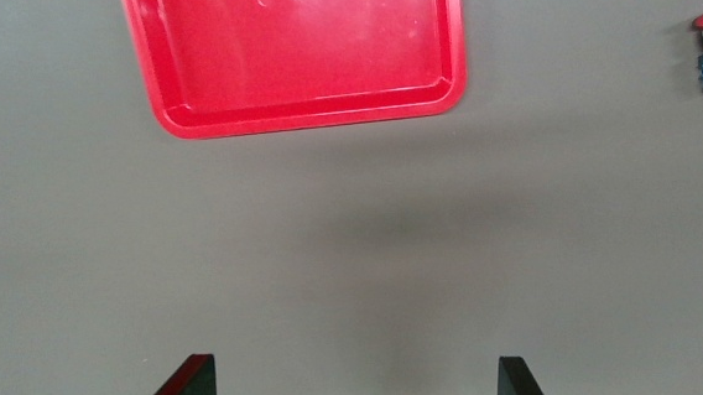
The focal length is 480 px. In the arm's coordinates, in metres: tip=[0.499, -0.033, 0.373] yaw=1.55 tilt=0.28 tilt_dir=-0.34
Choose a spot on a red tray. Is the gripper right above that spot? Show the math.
Red tray: at (290, 5)
Where the gripper would land: (409, 121)
Offset right in the picture ~ -0.122 m
Offset up in the picture ~ 0.120 m
Picture right, in the arm's axes = (cos(yaw), sin(yaw)) = (cos(1.55), sin(1.55)) = (0.021, 1.000)
Picture up, in the arm's axes = (-sin(yaw), cos(yaw)) = (-1.000, 0.021)
Move = offset right * picture right + offset up * picture up = -0.122 * (0.021, 1.000) + 0.120 * (-1.000, 0.021) = (-0.123, -0.119) m
Goal = tip + move = (0.499, -0.033) + (-0.123, -0.119) = (0.376, -0.152) m
Distance to move = sqrt((-0.123)**2 + (-0.119)**2) = 0.171 m
Lined up (within 0.02 m)? 0.171 >= 0.02, so no
